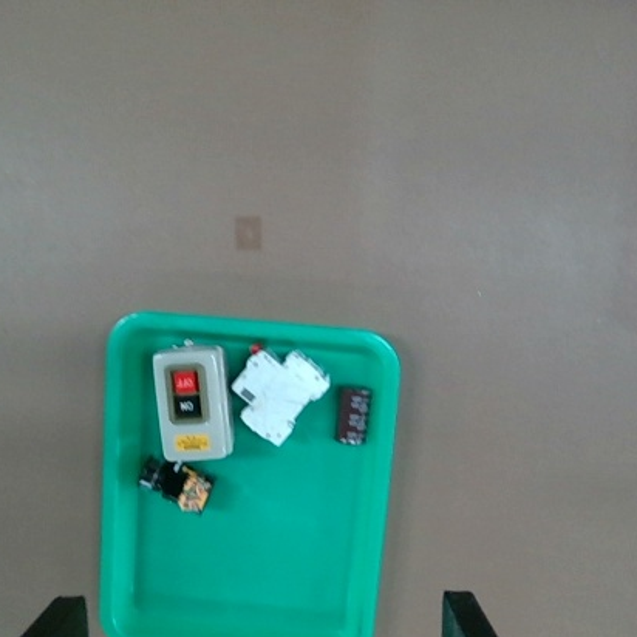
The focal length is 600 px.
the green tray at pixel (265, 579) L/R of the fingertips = Left
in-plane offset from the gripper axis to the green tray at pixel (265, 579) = Left: 0.031 meters / down: 0.174 meters
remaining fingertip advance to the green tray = 0.414 meters
